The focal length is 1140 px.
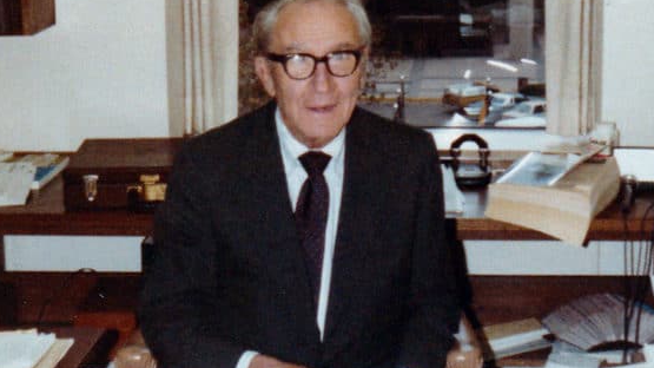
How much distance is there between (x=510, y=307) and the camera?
11.3 ft

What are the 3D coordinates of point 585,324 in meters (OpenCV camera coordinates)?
(0.68, 0.37, 3.00)

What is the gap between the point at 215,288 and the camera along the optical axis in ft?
7.34

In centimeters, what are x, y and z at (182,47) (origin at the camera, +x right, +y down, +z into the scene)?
(-46, -43, 362)

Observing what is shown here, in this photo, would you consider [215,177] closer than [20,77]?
Yes

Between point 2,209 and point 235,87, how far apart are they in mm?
866

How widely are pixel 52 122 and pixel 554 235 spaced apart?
172 cm

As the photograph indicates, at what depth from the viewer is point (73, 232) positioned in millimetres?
3048

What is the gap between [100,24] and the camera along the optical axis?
3616mm

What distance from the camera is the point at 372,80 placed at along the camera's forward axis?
3895 mm

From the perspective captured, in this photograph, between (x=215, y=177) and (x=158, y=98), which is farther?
(x=158, y=98)

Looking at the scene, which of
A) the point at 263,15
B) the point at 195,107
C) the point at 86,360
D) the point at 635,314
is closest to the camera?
the point at 86,360

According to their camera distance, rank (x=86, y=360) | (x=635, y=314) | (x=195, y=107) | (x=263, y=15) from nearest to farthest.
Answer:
(x=86, y=360) < (x=263, y=15) < (x=635, y=314) < (x=195, y=107)

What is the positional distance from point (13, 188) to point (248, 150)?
4.03 ft

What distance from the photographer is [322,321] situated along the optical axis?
2178mm

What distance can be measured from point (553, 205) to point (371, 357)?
0.85 metres

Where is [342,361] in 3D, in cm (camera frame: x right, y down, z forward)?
(3, 34, 218)

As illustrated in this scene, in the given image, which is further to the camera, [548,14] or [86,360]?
[548,14]

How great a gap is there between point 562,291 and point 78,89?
1.66 metres

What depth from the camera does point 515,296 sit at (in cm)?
351

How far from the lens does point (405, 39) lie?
389 cm

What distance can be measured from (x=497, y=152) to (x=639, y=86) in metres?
0.49

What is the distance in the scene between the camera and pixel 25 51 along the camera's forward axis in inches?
144
